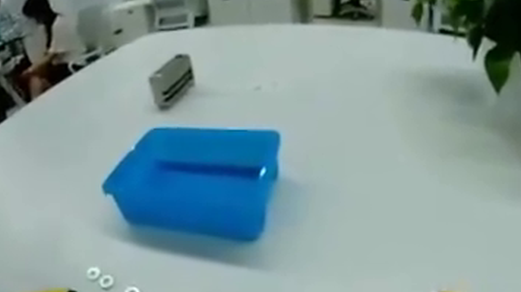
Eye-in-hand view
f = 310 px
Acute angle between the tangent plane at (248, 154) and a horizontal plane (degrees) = 81
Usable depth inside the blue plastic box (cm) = 5.0
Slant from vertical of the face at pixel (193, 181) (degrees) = 89
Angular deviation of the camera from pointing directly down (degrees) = 56
